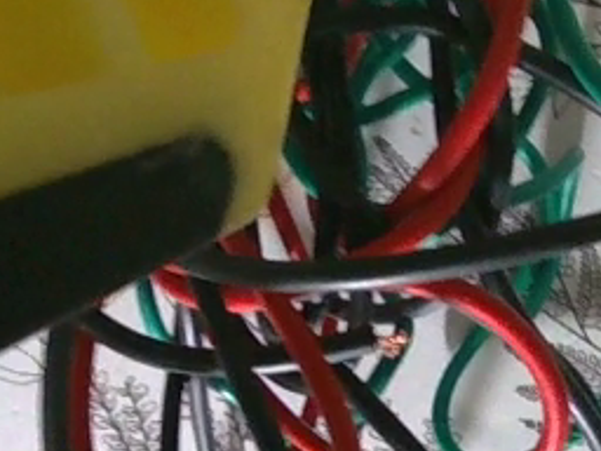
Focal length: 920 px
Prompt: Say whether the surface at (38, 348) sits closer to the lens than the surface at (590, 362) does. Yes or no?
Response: No

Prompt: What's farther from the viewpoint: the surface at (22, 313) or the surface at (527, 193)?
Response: The surface at (527, 193)

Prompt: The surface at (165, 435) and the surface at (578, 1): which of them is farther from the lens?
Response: The surface at (165, 435)

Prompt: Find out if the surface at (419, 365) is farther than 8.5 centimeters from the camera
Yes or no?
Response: Yes

